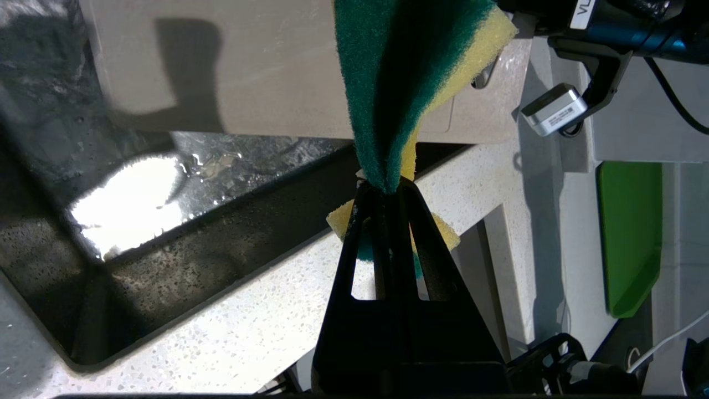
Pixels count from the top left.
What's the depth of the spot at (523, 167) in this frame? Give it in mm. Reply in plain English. The range from the camera to the spot at (523, 167) is 554 mm.
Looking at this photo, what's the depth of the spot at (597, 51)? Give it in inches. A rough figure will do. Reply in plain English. The spot at (597, 51) sits 10 in from the camera.
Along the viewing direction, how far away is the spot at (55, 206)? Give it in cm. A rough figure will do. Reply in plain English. The spot at (55, 206) is at a depth of 39 cm.
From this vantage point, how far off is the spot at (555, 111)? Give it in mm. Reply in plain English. Looking through the camera, the spot at (555, 111) is about 288 mm away.
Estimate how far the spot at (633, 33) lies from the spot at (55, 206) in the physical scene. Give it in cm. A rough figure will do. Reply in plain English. From the spot at (55, 206) to the spot at (633, 33) it is 55 cm.
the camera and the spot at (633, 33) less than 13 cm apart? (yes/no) no
